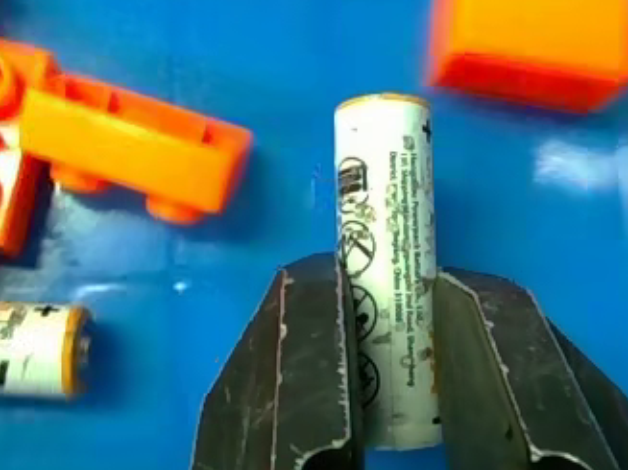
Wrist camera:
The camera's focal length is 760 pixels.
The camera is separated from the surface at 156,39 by 13.2 centimetres.
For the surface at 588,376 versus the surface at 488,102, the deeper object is the surface at 488,102.
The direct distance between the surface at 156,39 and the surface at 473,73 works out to 5.4 centimetres.
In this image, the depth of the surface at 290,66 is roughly 13.2 centimetres.
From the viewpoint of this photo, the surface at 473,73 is 12.4 centimetres away.
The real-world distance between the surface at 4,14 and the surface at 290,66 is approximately 4.9 centimetres.
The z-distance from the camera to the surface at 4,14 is 13.1 centimetres.
